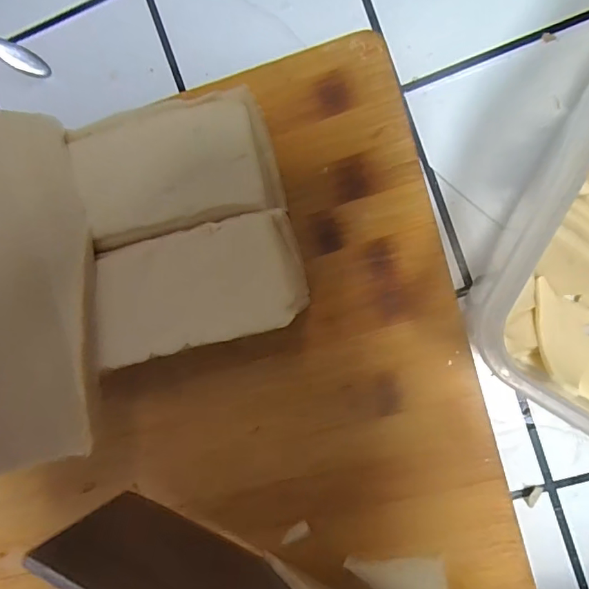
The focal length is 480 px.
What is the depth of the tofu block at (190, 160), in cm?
19.8
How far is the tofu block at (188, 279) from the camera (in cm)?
20.1
